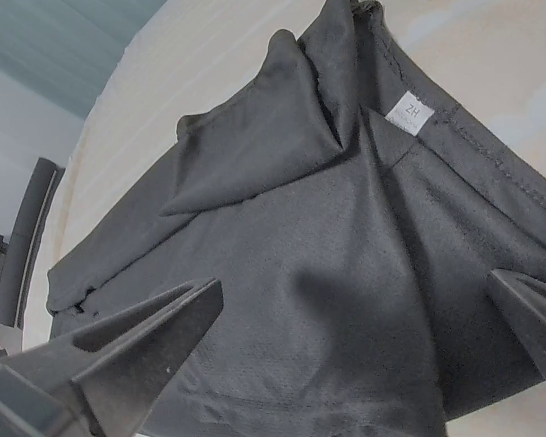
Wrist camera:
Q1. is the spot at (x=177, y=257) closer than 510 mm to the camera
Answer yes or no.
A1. yes

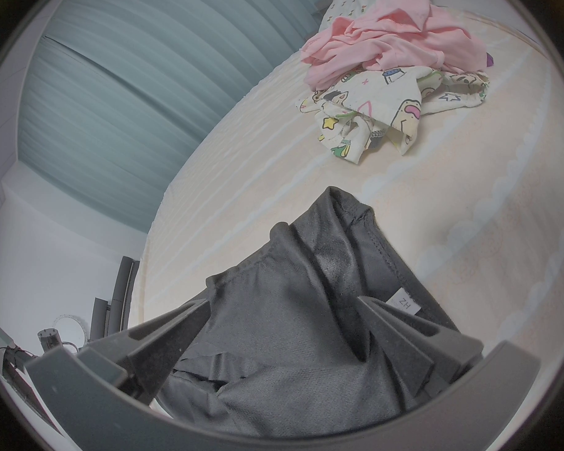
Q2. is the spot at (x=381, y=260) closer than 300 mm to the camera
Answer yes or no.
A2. yes

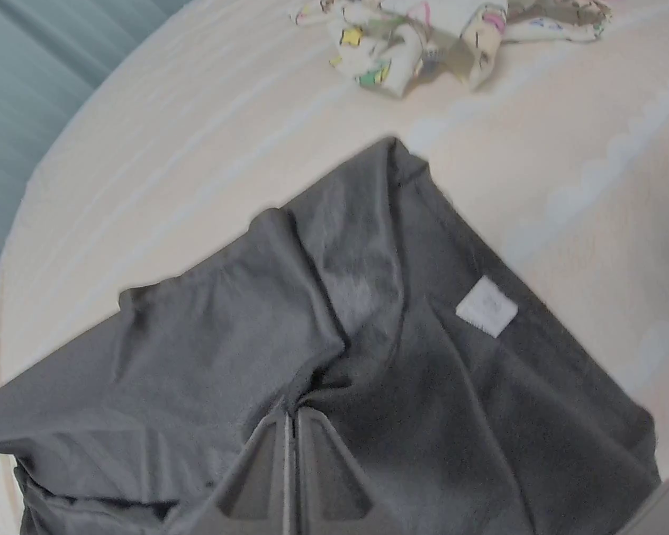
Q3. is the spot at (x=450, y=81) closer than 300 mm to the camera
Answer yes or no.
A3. yes

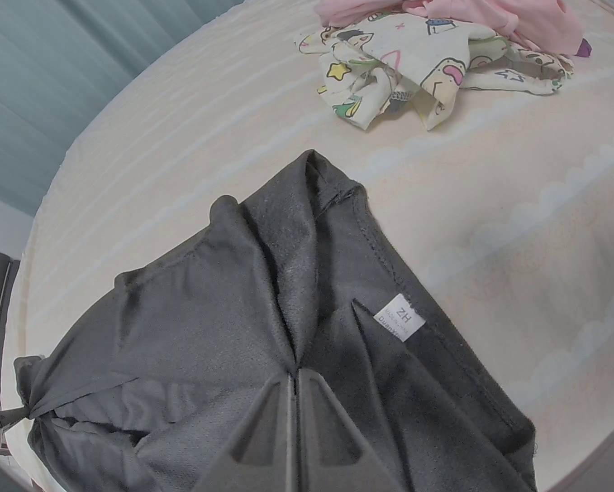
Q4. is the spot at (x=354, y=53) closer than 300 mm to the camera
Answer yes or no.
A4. yes

